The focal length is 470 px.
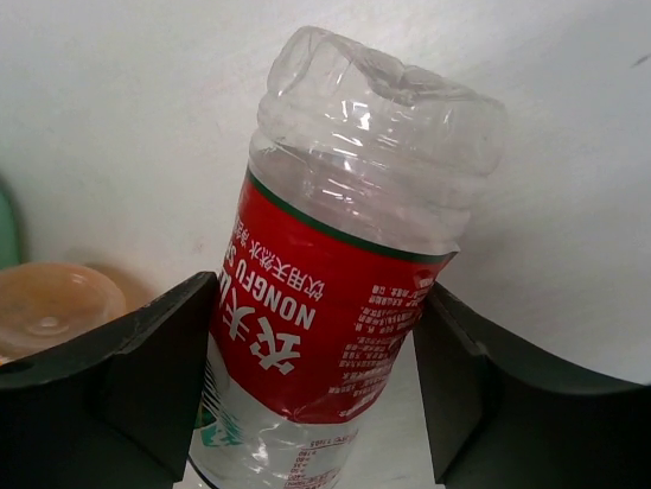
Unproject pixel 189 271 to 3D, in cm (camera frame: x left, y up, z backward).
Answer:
(6.6, -1.3, -22.6)

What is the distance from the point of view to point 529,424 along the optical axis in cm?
6.0

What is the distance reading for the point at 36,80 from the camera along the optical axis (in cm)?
22.4

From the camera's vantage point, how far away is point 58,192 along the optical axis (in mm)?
235

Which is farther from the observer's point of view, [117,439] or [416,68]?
[416,68]

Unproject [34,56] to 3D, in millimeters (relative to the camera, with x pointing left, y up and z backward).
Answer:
(139, 90, -221)

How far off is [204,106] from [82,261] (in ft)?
0.349

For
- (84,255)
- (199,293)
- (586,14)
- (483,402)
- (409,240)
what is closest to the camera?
(483,402)

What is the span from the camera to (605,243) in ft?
0.584

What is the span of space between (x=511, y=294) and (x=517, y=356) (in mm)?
117

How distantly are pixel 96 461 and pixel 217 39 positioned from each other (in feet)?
0.568

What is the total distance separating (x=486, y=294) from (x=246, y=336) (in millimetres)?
115

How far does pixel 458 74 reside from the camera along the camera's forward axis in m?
0.178

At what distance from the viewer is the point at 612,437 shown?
4.8 cm

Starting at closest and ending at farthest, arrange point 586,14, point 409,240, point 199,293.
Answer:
point 409,240 < point 199,293 < point 586,14

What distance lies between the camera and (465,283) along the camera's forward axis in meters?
0.195

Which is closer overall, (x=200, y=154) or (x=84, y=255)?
(x=200, y=154)

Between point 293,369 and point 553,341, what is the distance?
0.127 metres

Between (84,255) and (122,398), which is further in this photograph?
(84,255)

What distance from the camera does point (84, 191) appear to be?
23.1 cm

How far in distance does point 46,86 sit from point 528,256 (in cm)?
23.4

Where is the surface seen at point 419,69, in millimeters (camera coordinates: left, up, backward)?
(-37, 68, -179)

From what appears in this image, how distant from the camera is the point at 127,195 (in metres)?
0.225
